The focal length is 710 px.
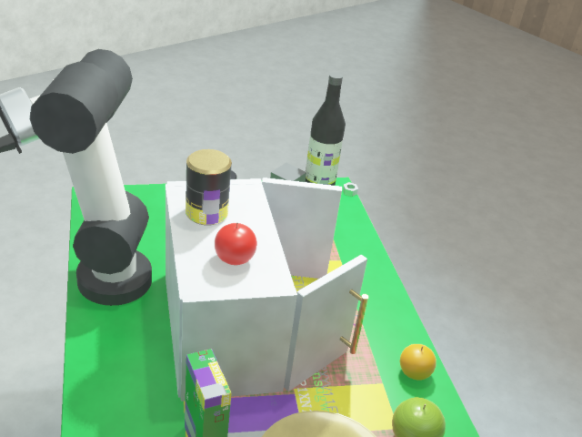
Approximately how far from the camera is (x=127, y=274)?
52.99 inches

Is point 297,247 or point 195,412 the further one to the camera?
point 297,247

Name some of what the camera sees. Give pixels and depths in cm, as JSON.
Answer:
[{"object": "bottle", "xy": [326, 137], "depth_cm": 159.9}, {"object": "box", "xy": [205, 397], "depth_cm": 97.9}, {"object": "can", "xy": [207, 187], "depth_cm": 115.2}]

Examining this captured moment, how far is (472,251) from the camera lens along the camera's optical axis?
106.91 inches

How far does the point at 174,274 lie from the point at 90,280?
10.25 inches

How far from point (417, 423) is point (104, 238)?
614mm

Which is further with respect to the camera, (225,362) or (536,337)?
(536,337)

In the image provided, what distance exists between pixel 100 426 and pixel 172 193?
41.1 centimetres

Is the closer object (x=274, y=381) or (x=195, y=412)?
(x=195, y=412)

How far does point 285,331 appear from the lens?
1.130 metres

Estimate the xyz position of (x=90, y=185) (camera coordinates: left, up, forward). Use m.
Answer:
(0.343, 0.057, 1.212)

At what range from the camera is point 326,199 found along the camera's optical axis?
1345mm

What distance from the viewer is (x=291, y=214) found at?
136.9 cm

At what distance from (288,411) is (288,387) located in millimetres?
41

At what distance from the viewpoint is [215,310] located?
3.513ft

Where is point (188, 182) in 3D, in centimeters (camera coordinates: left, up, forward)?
(16.8, 5.9, 116.6)

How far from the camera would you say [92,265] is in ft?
4.245

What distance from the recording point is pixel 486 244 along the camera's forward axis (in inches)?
108.75
